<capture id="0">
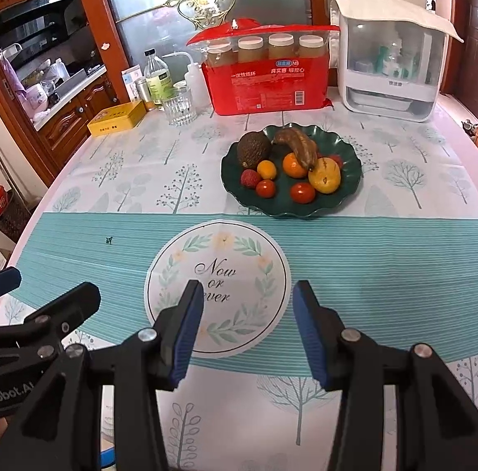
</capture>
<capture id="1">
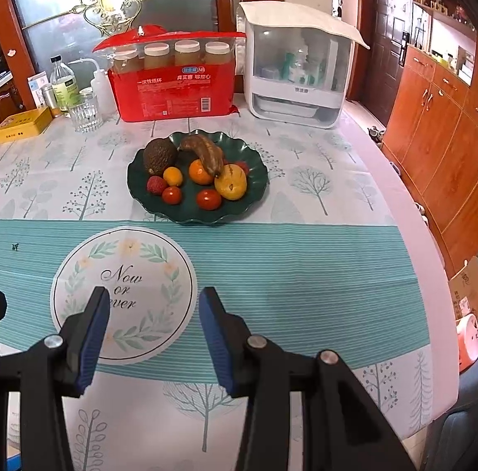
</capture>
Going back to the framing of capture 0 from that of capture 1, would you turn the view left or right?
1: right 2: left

2

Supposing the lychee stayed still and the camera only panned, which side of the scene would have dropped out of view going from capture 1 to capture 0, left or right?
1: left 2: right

2

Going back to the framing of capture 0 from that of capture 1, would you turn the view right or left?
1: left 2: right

1

